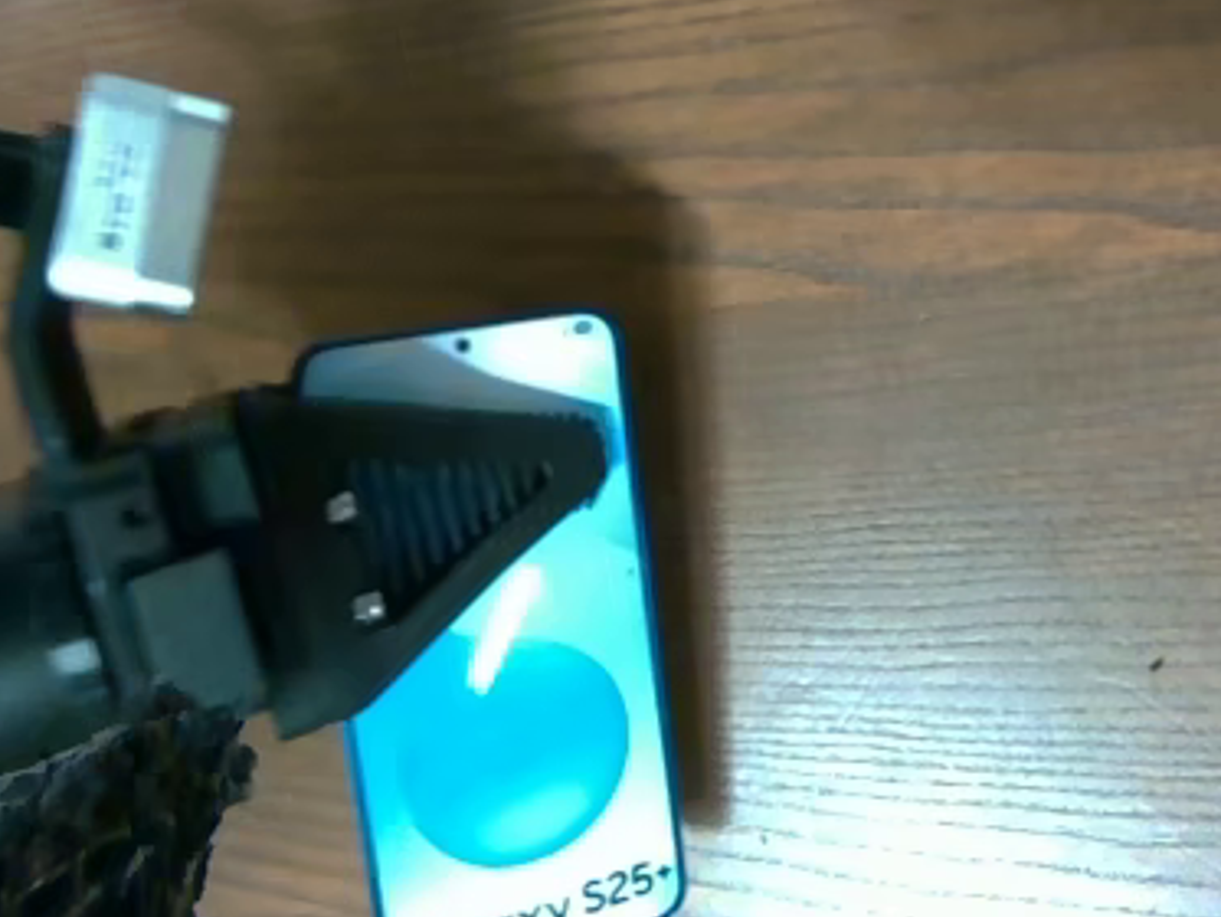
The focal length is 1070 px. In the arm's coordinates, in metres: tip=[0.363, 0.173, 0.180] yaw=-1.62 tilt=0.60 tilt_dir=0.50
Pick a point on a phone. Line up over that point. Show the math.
Phone: at (509, 748)
Spot straight below the gripper: (950, 550)
Gap right in the image ≈ -0.098 m
Gap up in the image ≈ -0.047 m
Image right, in the arm's axes = (cos(yaw), sin(yaw)) = (cos(-1.62), sin(-1.62)) = (-0.049, -0.999)
Image up, in the arm's axes = (-sin(yaw), cos(yaw)) = (0.999, -0.049)
Move = gap right · image right + gap up · image up = -0.098 · (-0.049, -0.999) + (-0.047) · (0.999, -0.049) = (-0.042, 0.100) m
Goal = tip + move = (0.363, 0.173) + (-0.042, 0.100) = (0.321, 0.273) m
Distance to move = √((-0.042)² + 0.100²) = 0.108 m
Lined up before the move (within 0.02 m)? 0.108 ≥ 0.02, so no
